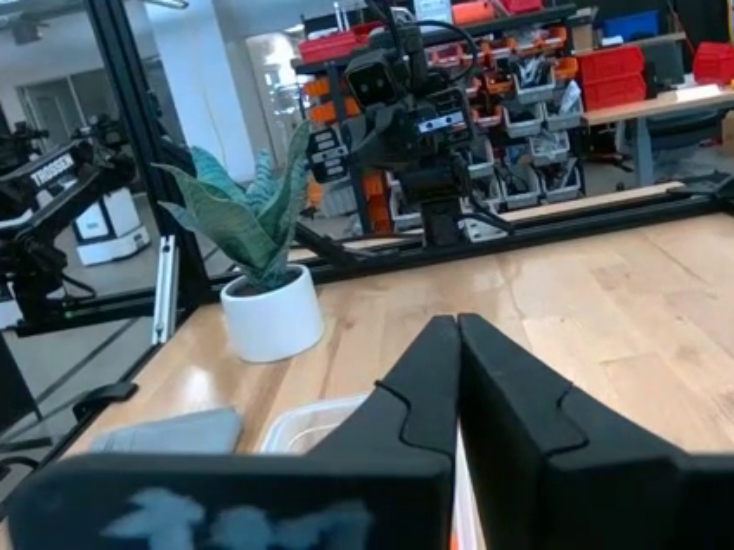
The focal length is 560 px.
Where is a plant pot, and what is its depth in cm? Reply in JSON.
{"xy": [276, 319], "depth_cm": 56.6}
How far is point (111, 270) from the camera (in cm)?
396.5
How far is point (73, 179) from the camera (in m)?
0.836
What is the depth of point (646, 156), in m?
2.584
